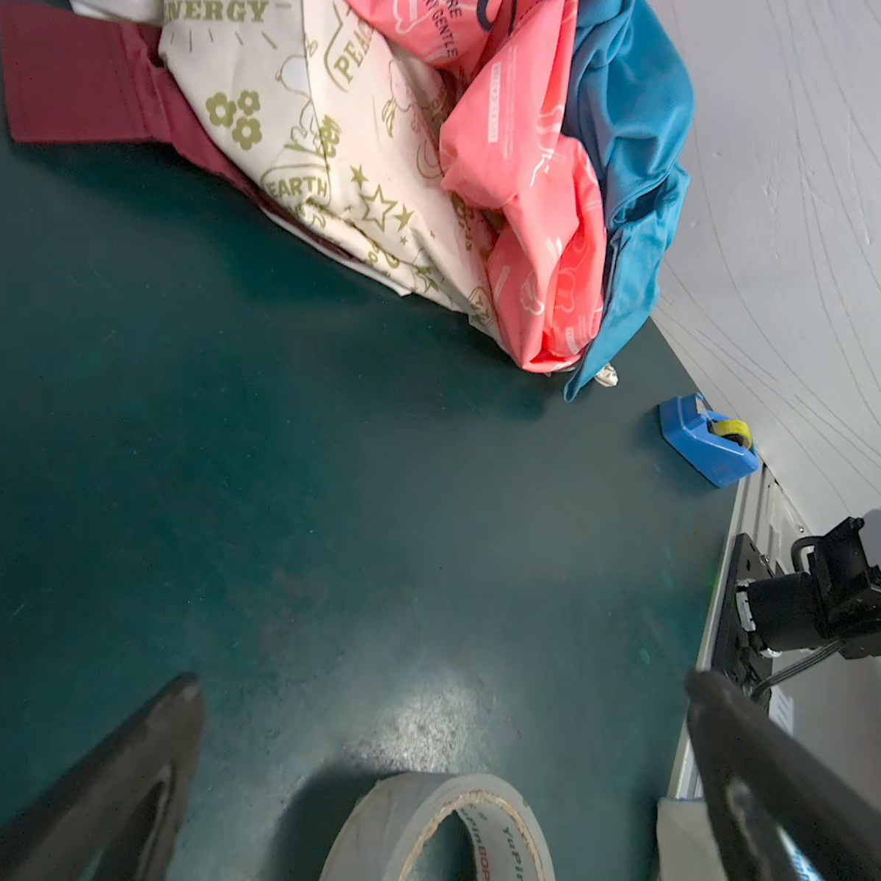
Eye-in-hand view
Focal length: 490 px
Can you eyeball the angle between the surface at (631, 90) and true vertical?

35 degrees

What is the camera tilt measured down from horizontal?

44 degrees

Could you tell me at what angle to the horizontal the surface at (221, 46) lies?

54 degrees

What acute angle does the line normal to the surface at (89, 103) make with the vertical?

16 degrees

